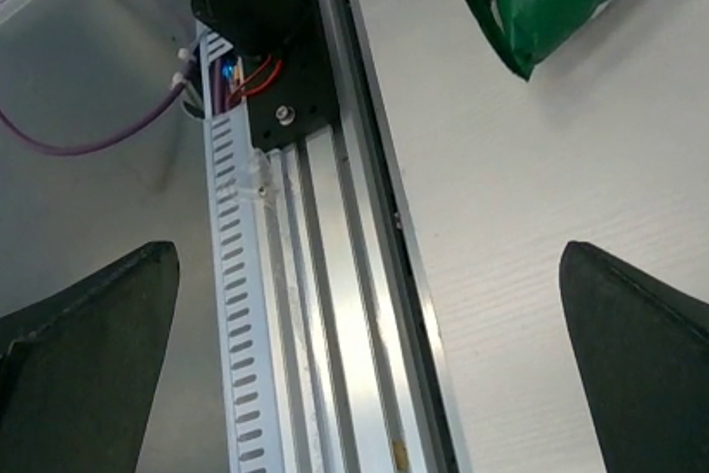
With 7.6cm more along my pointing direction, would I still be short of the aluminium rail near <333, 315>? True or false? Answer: true
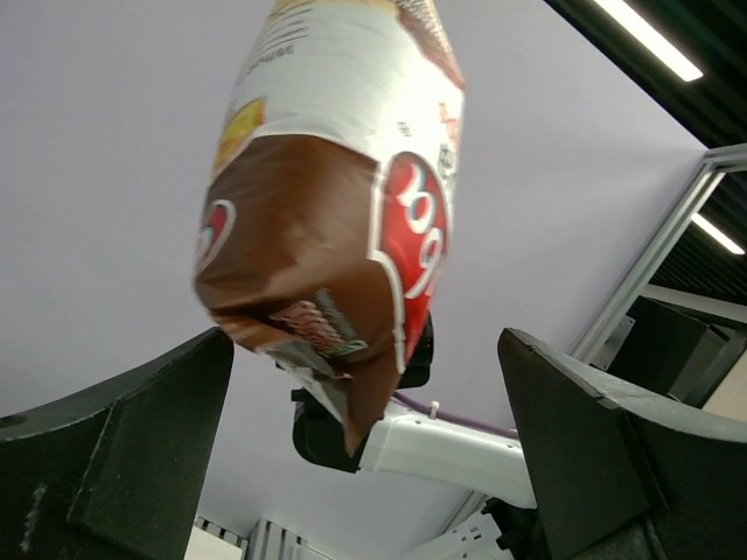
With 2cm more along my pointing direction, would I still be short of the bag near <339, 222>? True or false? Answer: false
